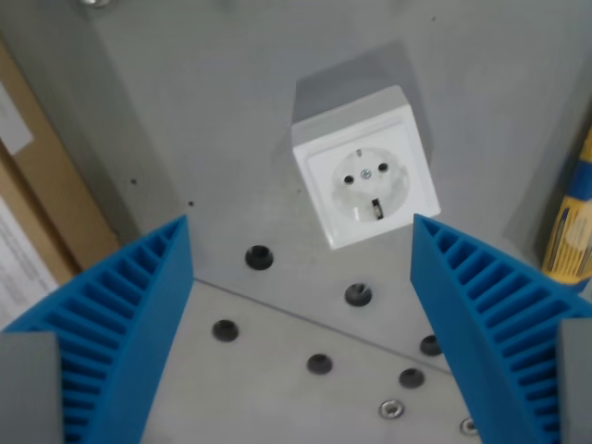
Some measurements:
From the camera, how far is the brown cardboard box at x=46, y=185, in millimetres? From where the picture was taken, the brown cardboard box at x=46, y=185 is about 292 millimetres away.
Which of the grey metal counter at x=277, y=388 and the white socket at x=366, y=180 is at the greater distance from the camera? In terms of distance to the camera, between the grey metal counter at x=277, y=388 and the white socket at x=366, y=180 the larger belongs to the grey metal counter.
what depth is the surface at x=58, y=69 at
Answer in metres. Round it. The surface at x=58, y=69 appears at a camera distance of 0.31 metres.
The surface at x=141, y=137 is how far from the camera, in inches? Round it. Looking through the camera, the surface at x=141, y=137 is about 13 inches away.
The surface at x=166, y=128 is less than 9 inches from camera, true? No.
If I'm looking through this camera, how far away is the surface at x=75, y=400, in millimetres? Measured from the camera, the surface at x=75, y=400 is 94 millimetres away.
